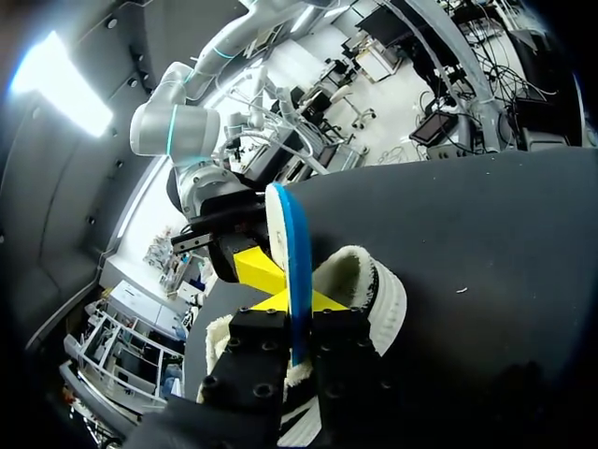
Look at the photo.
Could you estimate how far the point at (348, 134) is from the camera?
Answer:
It's 2.55 m away.
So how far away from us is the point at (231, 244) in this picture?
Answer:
Roughly 0.14 m from the viewpoint.
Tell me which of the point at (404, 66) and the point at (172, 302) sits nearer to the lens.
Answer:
The point at (404, 66), I think.
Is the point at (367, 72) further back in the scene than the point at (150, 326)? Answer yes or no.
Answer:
yes
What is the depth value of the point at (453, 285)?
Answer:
Roughly 0.10 m.
